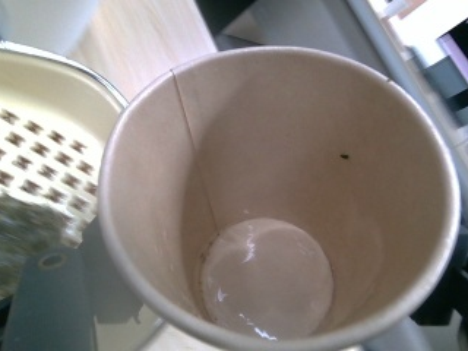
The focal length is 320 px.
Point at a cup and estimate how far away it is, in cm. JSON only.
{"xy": [277, 154], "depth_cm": 12.5}
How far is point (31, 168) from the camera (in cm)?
14.8
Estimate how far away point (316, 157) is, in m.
0.116
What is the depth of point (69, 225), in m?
0.148
